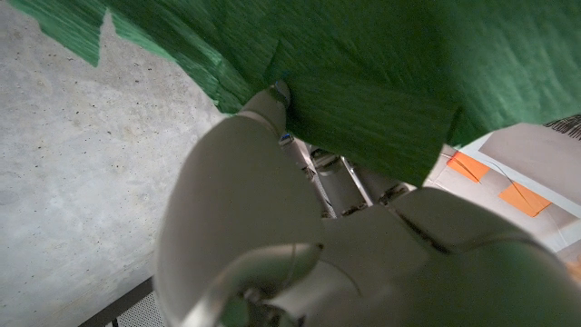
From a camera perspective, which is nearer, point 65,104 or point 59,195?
point 65,104

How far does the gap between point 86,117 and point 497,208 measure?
108.9cm

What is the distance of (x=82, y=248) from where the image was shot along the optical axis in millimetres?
813

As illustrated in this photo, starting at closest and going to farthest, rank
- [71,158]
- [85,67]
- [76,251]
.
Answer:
1. [85,67]
2. [71,158]
3. [76,251]

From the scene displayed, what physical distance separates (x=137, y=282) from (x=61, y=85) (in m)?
0.978

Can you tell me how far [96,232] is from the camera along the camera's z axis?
2.695 feet

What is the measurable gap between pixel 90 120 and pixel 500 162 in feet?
3.480

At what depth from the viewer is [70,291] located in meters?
0.868

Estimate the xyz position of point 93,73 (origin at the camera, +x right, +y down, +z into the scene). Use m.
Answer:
(-0.568, -0.258, 0.594)

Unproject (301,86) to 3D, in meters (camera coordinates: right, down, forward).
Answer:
(0.009, -0.044, 0.118)

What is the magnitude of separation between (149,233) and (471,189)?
1241mm

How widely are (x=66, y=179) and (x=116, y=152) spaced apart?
155mm

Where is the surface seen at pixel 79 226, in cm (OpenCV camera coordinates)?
(-78.4, 20.3, 76.6)

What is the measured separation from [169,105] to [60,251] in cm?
64.7

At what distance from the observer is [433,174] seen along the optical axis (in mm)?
476

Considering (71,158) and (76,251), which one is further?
(76,251)

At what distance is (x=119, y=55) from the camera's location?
61.6cm

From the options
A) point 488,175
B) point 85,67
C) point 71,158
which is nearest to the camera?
point 488,175

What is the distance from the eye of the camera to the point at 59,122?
0.592 m

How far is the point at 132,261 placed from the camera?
1008 mm

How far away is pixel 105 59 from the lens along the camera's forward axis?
600mm

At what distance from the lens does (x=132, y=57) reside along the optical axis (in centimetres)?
64.2

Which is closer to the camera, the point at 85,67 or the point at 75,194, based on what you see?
the point at 85,67
